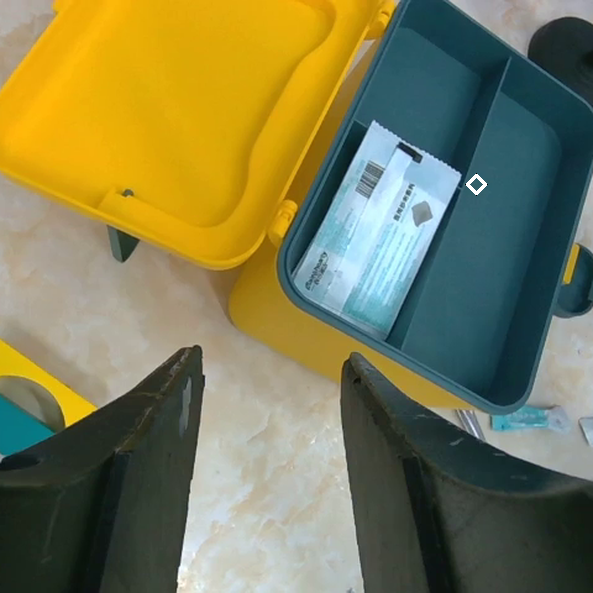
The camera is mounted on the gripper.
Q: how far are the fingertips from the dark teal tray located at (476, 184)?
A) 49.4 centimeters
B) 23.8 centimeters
B
